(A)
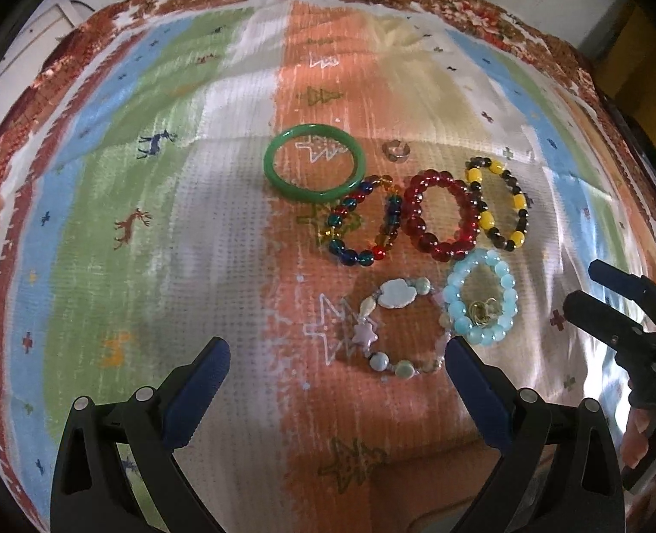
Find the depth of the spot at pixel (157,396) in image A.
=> 6.3cm
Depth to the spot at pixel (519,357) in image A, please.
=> 14.7cm
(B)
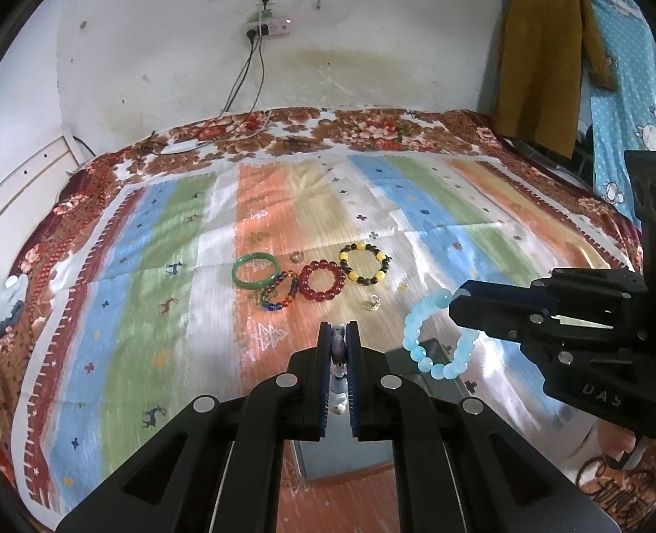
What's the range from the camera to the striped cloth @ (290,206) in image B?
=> 51.8cm
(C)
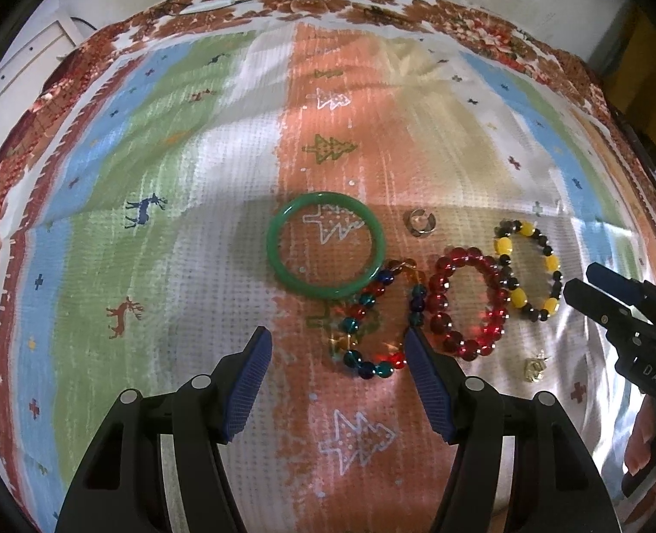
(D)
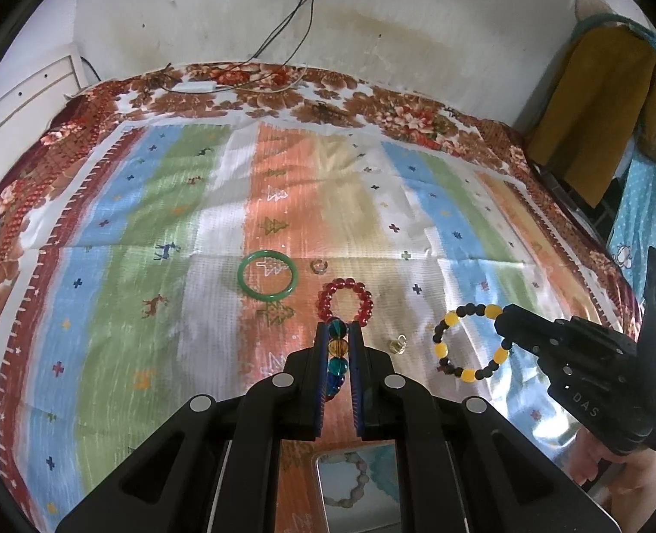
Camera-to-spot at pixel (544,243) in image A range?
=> 18.3cm
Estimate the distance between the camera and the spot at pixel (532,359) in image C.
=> 13.9cm
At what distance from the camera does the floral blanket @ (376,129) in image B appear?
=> 89.7cm
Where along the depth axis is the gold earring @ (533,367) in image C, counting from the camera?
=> 13.6cm
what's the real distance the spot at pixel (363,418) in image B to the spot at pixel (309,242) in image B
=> 37.6cm
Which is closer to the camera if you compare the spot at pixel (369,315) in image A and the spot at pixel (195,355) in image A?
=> the spot at pixel (195,355) in image A
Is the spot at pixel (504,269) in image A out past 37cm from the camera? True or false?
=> false
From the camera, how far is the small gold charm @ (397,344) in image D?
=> 29.2cm
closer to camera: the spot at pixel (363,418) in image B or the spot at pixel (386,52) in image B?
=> the spot at pixel (363,418) in image B
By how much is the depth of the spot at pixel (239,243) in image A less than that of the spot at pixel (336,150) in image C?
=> 4.2cm
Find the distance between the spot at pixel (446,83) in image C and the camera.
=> 26.4cm
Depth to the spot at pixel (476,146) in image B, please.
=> 91.1cm
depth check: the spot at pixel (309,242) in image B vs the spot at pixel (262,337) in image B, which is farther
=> the spot at pixel (309,242) in image B
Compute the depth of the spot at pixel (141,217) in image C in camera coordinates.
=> 15.6cm
